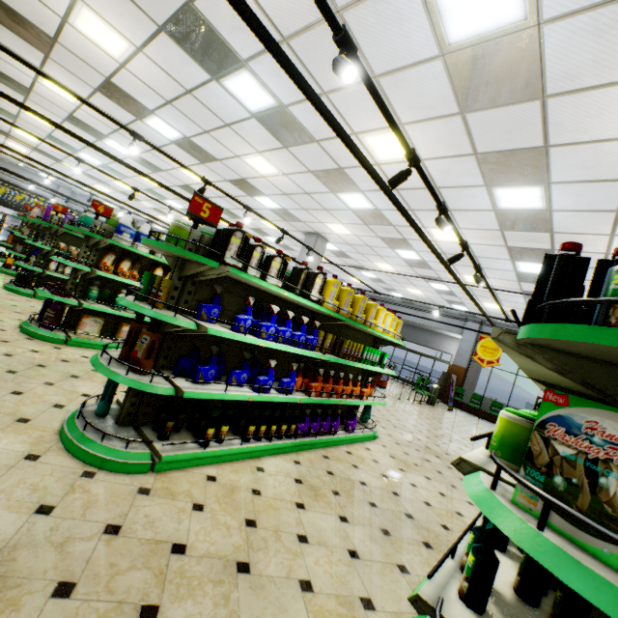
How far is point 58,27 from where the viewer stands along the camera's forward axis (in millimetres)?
5211

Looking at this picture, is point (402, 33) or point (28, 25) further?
point (28, 25)

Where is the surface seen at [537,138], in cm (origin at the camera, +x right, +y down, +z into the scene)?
(305, -227, 412)

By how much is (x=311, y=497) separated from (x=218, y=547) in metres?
1.24

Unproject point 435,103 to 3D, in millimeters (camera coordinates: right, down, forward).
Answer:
(1685, -2744, 4133)

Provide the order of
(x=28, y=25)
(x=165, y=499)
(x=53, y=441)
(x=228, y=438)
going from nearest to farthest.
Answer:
(x=165, y=499)
(x=53, y=441)
(x=228, y=438)
(x=28, y=25)

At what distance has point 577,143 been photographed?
157 inches

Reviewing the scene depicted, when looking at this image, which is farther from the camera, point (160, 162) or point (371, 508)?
point (160, 162)

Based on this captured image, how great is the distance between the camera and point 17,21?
5426mm

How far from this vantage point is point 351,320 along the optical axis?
14.4ft

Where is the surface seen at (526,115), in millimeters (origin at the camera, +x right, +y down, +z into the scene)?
(2706, -2406, 3840)

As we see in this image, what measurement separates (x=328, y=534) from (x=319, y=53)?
17.8 ft

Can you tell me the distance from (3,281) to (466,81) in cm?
1170

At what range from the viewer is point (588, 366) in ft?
3.46

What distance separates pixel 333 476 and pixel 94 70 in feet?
27.8

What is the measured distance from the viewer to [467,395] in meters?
16.7

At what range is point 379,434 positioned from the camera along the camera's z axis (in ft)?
21.1

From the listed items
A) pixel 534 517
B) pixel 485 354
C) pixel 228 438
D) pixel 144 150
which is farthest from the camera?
pixel 144 150

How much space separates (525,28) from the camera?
295 cm

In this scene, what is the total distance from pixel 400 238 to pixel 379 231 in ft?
2.18

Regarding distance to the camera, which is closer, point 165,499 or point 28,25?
point 165,499

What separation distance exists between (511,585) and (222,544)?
1.77 metres

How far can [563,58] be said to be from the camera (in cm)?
308
